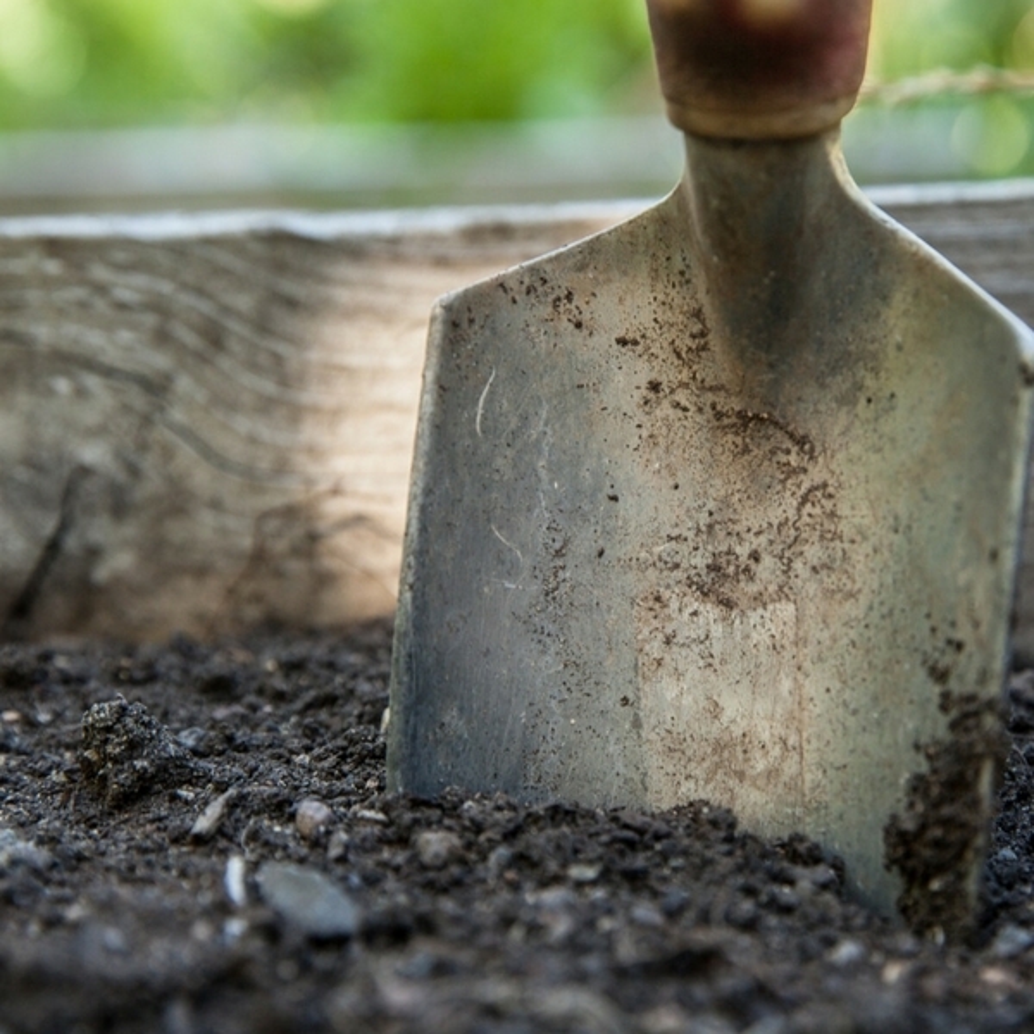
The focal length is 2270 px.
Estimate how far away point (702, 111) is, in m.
0.319
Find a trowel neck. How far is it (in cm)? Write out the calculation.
Position in the image: (759, 218)
Edges: (733, 323), (778, 140)
Size in the image = sqrt((778 - 733)**2 + (323 - 140)**2) = 188 px
True size ~ 2.7 cm
Depth = focal length * true size / size in the image = 2270 * 2.7 / 188 = 32.6 cm
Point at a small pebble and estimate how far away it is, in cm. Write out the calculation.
Position in the image: (307, 900)
Edges: (259, 871), (355, 929)
Size in the image = sqrt((355 - 259)**2 + (929 - 871)**2) = 112 px
True size ~ 1.5 cm
Depth = focal length * true size / size in the image = 2270 * 1.5 / 112 = 30.4 cm
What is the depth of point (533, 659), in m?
0.349
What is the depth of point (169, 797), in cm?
34.9
